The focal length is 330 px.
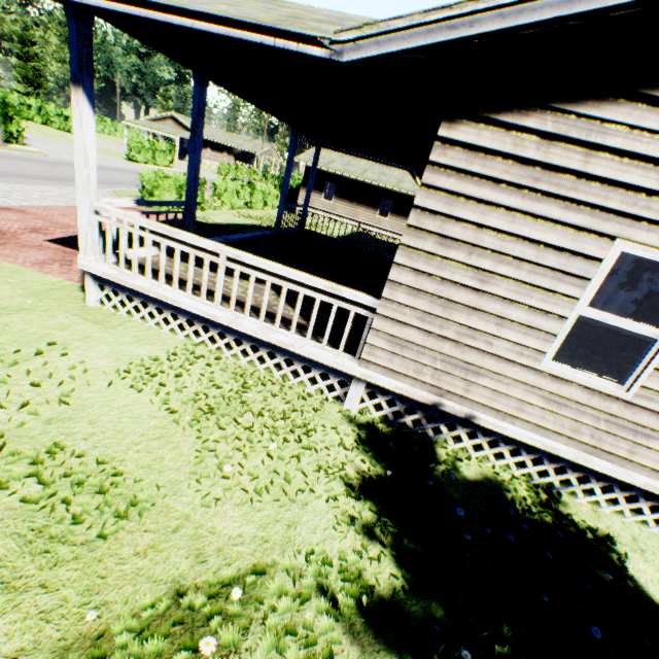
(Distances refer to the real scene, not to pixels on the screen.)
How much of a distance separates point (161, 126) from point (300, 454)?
217 ft

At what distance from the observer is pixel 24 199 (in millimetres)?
13039

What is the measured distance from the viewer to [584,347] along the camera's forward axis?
9234 millimetres

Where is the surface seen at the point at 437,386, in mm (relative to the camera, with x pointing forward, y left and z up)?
(4512, -1473, -783)

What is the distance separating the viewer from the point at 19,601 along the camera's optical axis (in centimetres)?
209

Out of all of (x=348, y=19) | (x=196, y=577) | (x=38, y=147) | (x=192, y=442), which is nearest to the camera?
(x=196, y=577)

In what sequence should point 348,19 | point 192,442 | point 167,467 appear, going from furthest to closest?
1. point 348,19
2. point 192,442
3. point 167,467

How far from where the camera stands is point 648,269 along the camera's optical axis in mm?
11516

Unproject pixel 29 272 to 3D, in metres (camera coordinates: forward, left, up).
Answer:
(6.72, 6.12, 1.17)

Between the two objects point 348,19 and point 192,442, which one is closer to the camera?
point 192,442

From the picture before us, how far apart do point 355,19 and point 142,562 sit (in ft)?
30.6

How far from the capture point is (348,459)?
162 inches

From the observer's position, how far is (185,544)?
282cm

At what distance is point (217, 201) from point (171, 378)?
809 inches

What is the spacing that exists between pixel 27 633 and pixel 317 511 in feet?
7.30

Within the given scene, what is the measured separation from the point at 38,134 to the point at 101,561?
164ft

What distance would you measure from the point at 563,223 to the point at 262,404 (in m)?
4.24

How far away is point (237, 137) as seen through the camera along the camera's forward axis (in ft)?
216

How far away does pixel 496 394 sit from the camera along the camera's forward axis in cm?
431

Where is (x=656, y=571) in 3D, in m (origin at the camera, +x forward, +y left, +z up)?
(3.84, -3.81, -2.83)

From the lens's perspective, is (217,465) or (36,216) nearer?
(217,465)

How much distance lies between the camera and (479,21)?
276 centimetres

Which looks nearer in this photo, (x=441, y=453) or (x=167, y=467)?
(x=167, y=467)
